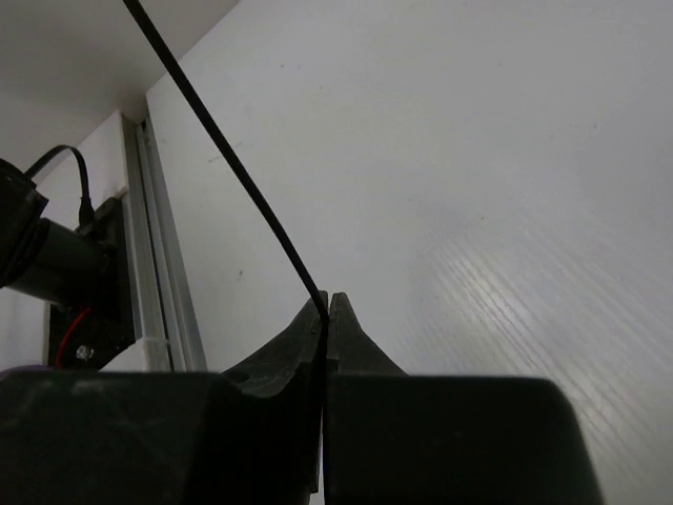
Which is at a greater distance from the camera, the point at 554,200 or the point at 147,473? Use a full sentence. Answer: Between the point at 554,200 and the point at 147,473, the object deeper in the scene is the point at 554,200.
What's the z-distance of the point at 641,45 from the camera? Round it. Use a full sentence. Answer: By my estimate, the point at 641,45 is 8 inches from the camera.
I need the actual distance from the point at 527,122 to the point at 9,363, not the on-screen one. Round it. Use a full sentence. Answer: The straight-line distance between the point at 527,122 and the point at 9,363 is 19 inches.
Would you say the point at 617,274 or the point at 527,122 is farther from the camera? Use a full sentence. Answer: Of the point at 617,274 and the point at 527,122, the one sitting further away is the point at 527,122.
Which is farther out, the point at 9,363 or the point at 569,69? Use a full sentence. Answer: Of the point at 9,363 and the point at 569,69, the more distant from the viewpoint is the point at 9,363.
